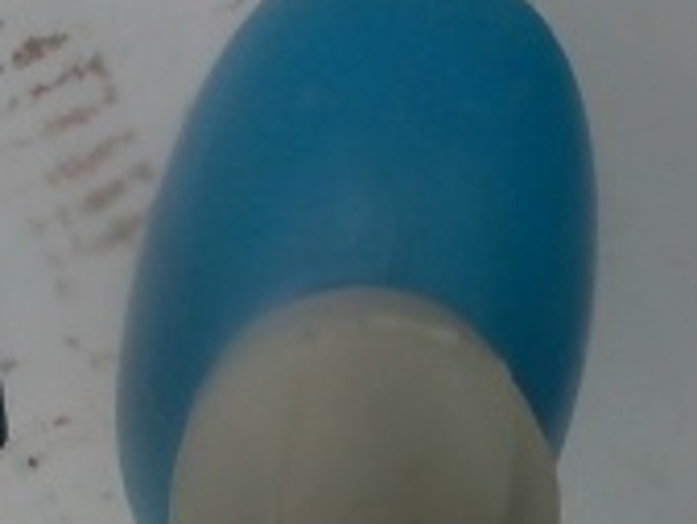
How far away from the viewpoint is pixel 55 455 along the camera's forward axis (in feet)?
0.881

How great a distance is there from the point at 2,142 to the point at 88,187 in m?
0.027

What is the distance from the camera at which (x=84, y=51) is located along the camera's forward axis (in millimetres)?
243

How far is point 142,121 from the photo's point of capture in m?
0.249

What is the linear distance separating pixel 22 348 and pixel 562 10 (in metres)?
0.185

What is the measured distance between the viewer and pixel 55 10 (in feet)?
0.787

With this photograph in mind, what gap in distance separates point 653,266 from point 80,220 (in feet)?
0.557

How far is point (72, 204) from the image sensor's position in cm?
25.3

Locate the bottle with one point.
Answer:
(364, 179)

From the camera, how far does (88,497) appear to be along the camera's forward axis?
27.2 centimetres

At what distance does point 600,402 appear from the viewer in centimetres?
27.9

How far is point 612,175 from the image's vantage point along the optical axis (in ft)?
0.868

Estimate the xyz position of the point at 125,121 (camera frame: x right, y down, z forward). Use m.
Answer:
(-0.063, -0.040, 0.249)

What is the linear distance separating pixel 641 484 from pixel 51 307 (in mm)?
189

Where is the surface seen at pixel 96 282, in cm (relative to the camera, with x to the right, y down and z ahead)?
(-7.4, 0.6, 25.8)
